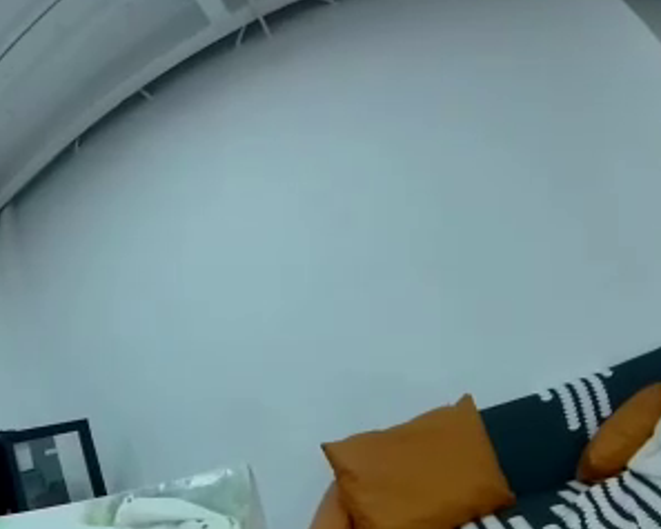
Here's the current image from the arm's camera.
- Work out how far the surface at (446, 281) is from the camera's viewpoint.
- 4.1 ft.
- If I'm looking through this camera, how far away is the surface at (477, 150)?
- 4.6 ft.
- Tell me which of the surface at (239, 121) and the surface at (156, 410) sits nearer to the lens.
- The surface at (156, 410).
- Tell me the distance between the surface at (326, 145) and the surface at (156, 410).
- 4.5 ft.
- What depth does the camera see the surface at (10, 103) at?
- 4.6 ft.
